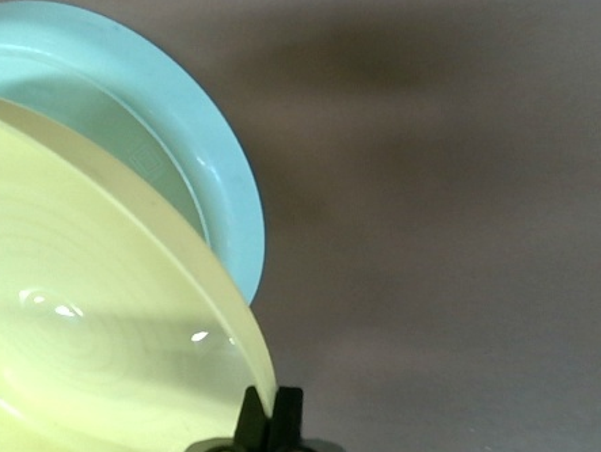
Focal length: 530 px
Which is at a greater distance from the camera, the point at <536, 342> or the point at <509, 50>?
point at <536, 342>

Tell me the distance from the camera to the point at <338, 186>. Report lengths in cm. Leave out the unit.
21.0

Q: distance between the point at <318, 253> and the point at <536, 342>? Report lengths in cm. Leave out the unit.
9.8

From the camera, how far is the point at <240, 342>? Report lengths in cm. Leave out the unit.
13.5

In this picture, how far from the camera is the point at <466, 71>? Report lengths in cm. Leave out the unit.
17.7

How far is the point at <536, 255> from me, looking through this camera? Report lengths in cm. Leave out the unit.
19.8

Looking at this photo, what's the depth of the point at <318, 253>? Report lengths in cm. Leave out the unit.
22.7

